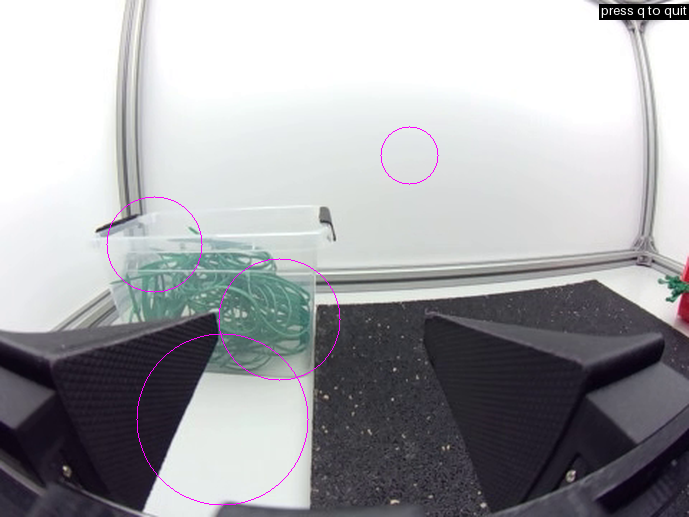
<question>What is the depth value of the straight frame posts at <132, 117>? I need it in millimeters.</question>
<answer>495 mm</answer>
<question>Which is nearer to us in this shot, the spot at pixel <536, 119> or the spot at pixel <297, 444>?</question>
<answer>the spot at pixel <297, 444></answer>
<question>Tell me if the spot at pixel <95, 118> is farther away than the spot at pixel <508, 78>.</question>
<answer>no</answer>
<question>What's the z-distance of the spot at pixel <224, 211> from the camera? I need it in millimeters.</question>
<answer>453 mm</answer>
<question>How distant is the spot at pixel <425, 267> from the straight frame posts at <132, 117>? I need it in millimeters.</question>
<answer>659 mm</answer>
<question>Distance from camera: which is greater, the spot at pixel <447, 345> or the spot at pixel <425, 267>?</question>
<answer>the spot at pixel <425, 267></answer>
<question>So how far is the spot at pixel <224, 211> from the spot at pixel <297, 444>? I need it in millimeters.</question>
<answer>335 mm</answer>
